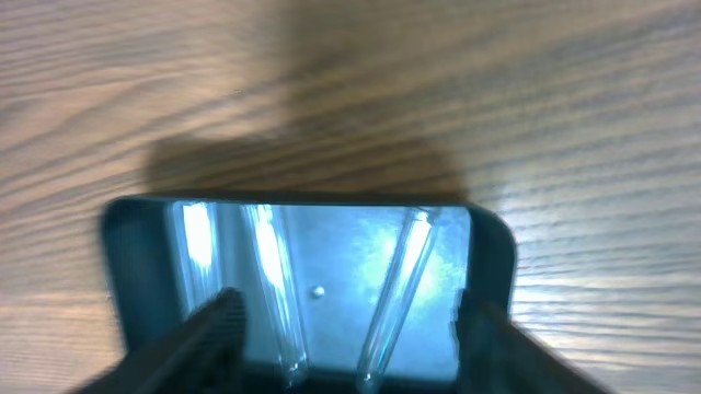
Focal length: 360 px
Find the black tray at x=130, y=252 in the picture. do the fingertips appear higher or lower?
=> lower
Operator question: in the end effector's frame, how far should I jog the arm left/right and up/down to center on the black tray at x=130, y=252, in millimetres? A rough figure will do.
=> left 112 mm, then down 35 mm
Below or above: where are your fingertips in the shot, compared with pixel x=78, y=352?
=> above
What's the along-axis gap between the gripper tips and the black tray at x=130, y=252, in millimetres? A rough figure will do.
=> about 71 mm
